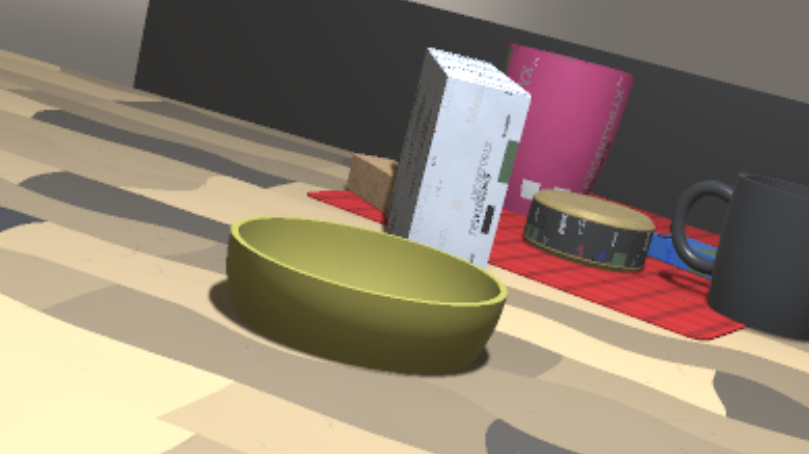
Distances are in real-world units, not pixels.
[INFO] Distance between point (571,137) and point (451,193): 13.6 inches
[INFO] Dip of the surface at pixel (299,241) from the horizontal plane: 84°
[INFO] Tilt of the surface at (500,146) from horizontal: 90°
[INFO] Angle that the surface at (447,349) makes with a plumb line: 15°
